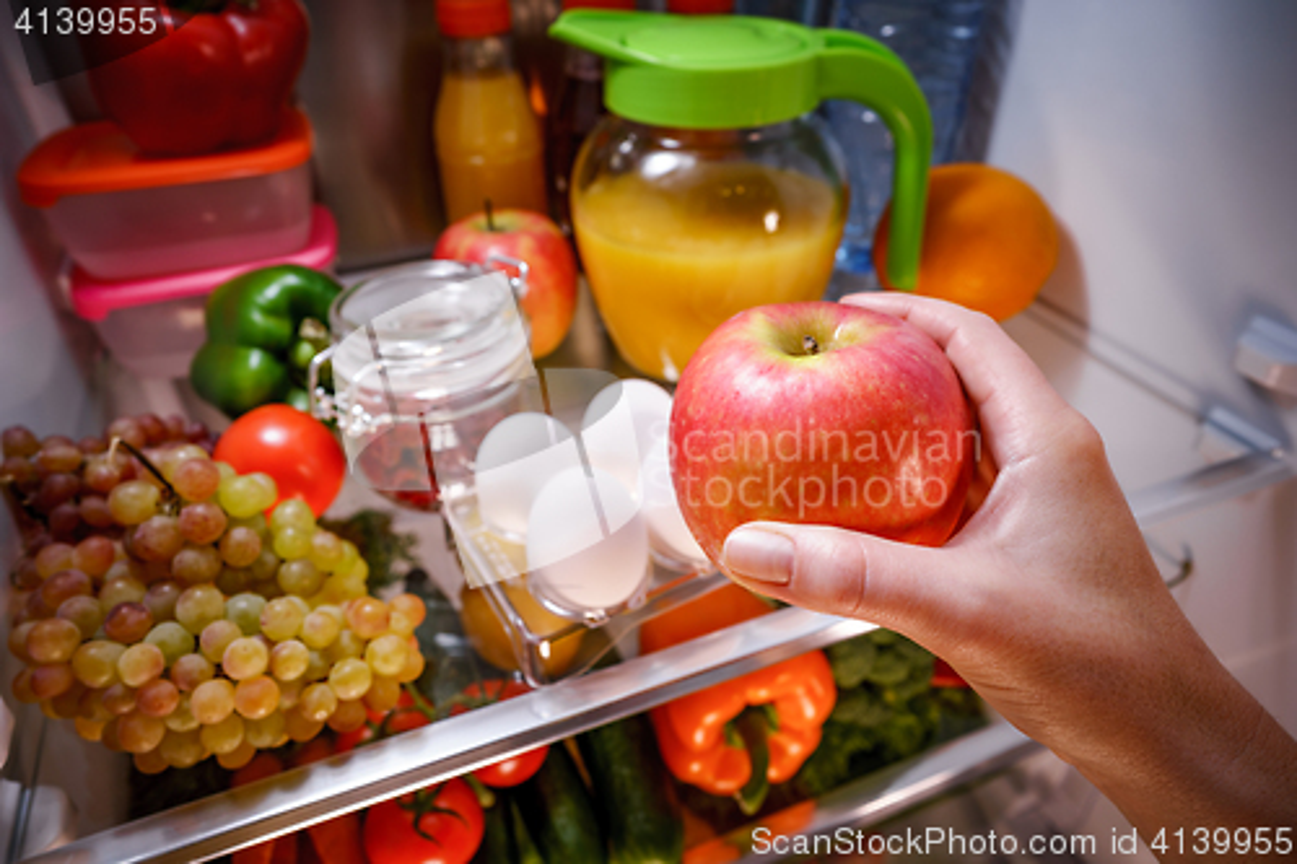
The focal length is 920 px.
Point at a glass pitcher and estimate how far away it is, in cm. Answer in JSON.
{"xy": [727, 169], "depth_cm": 43.9}
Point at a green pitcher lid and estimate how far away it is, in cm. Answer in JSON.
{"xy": [761, 89], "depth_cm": 40.7}
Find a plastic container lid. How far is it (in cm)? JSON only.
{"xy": [146, 172], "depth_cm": 43.4}
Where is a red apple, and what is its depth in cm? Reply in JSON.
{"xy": [821, 426], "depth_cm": 28.7}
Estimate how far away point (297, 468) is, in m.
0.414
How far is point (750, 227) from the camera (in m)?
0.437
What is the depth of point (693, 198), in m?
0.436
